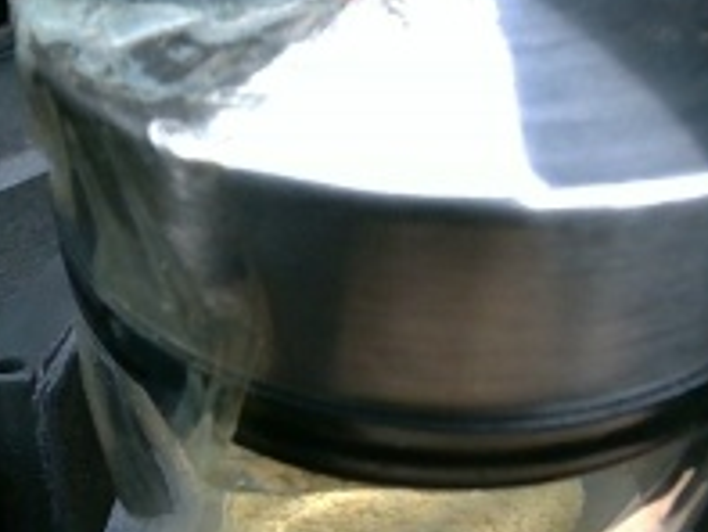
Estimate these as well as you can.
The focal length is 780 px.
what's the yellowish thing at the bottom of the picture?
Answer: it's something golden-yellow seen through the clear side of a container.
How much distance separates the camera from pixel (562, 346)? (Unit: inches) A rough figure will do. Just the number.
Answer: 2
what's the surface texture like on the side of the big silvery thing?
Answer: it has a brushed finish with fine lines running across it.
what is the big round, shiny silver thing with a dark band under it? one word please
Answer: lid
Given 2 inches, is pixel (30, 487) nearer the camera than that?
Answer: no
